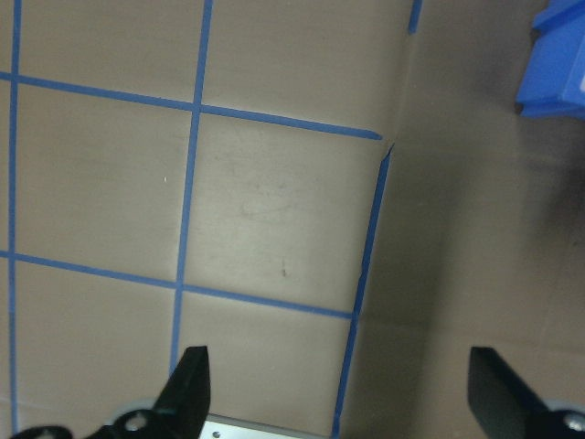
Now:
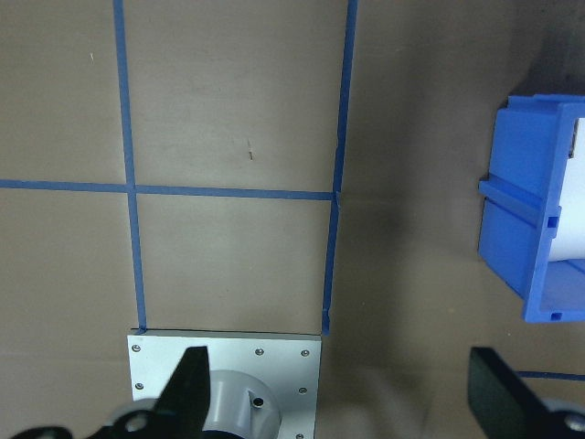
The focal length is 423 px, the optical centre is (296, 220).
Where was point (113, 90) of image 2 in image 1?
[178, 207]
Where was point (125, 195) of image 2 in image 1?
[173, 291]
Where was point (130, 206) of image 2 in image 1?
[176, 300]
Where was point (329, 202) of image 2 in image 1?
[349, 321]
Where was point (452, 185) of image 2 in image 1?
[462, 321]
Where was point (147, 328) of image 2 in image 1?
hidden
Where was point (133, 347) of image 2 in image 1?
hidden
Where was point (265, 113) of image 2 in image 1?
[301, 240]
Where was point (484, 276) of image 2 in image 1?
hidden
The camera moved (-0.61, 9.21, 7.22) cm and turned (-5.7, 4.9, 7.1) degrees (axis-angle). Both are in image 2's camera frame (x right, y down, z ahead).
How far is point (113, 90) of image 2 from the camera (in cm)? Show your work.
Match in image 1: (178, 207)
Lens distortion: small
With the camera's turn undone = (178, 207) rotated by (5.7, -4.9, -7.1) degrees = (134, 181)
Shift in y = 181 - 90 = 91 px
Pixels from centre = 181 - 220 = -39 px
Depth = (focal length * move down - pixels from centre * move ahead) / shift = (423 * 9.21 - (-39) * 7.22) / 91 = (3895.83 - (-281.58)) / 91 = 4177.41 / 91 = 45.9 cm
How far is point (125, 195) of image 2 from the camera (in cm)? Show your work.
Match in image 1: (173, 291)
Lens distortion: small
With the camera's turn undone = (173, 291) rotated by (5.7, -4.9, -7.1) degrees = (142, 267)
Shift in y = 267 - 195 = 72 px
Pixels from centre = 267 - 220 = 47 px
Depth = (focal length * move down - pixels from centre * move ahead) / shift = (423 * 9.21 - 47 * 7.22) / 72 = (3895.83 - 339.34) / 72 = 3556.49 / 72 = 49.4 cm
